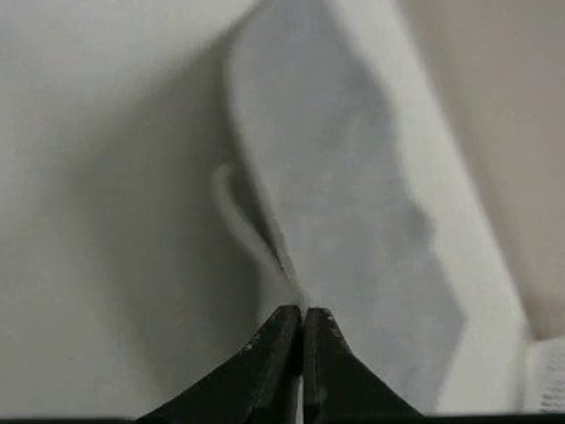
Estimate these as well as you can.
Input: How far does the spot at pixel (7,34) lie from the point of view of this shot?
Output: 0.206 m
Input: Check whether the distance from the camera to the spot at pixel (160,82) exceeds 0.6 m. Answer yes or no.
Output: no
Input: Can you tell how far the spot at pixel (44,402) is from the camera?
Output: 0.209 m
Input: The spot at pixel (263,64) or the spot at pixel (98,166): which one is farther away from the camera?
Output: the spot at pixel (263,64)
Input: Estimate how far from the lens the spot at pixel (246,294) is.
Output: 0.293 m
